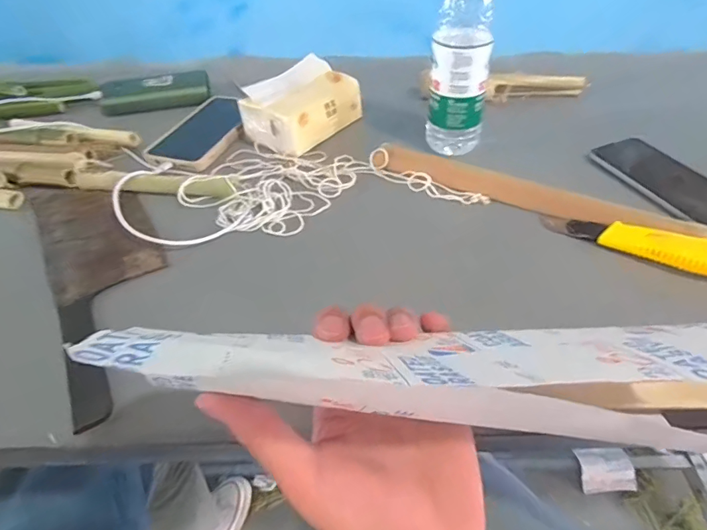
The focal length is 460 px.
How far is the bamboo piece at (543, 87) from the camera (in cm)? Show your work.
Edges: (486, 87), (587, 87)
Physical span ≈ 14.2 cm
Apparent span = 587 - 486 = 101 px
Depth = focal length × physical span / apparent span = 460 × 14.2 / 101 = 64.7 cm
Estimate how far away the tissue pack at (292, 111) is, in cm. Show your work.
Edges: (246, 136), (358, 81)
Physical span ≈ 15.6 cm
Apparent span = √((358 - 246)² + (136 - 81)²) = 125 px
Depth = focal length × physical span / apparent span = 460 × 15.6 / 125 = 57.4 cm
